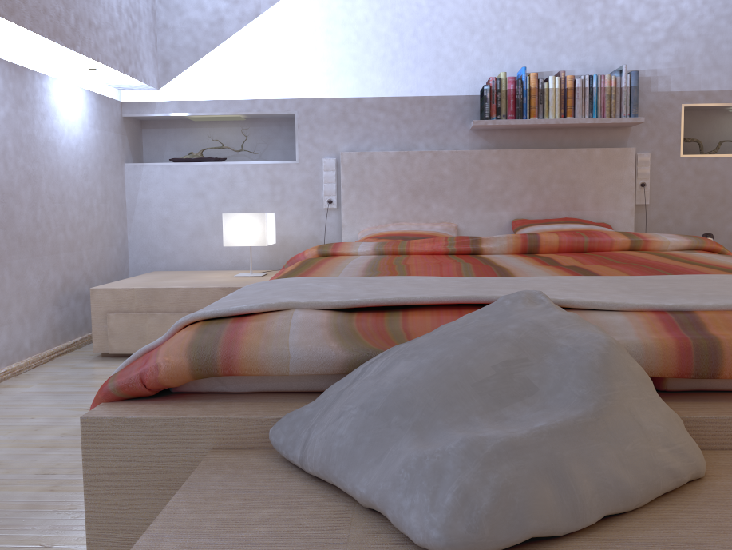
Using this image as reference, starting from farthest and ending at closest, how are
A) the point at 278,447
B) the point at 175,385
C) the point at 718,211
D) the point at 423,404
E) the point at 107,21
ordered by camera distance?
the point at 718,211 → the point at 107,21 → the point at 175,385 → the point at 278,447 → the point at 423,404

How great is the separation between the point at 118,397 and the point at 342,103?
121 inches

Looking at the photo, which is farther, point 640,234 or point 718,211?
point 718,211

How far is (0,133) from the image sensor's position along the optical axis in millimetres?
2920

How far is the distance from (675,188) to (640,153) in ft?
0.94

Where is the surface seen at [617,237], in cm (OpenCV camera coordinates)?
(107, -16, 298)

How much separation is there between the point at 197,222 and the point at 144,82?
0.83m

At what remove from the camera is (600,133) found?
3995 mm

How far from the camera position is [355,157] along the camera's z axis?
13.1 feet

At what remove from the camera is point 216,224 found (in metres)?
4.18

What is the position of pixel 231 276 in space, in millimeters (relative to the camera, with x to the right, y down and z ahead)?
(-701, 10, 3718)

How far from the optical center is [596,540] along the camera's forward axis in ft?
2.67

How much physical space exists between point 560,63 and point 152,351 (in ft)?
11.0

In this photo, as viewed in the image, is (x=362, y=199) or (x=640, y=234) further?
(x=362, y=199)

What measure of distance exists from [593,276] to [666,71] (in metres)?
2.72

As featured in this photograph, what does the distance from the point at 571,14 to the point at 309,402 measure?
11.3 ft

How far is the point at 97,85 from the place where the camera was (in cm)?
382

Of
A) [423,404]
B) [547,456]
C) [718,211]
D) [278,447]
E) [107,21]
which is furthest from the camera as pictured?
[718,211]

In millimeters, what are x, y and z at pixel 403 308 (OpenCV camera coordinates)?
(73, 66, 1373)

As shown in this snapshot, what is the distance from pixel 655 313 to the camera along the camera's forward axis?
1.28m

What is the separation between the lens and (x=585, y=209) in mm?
3941

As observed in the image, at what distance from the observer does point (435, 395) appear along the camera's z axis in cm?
96

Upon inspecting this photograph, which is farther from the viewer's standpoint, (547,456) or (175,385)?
(175,385)
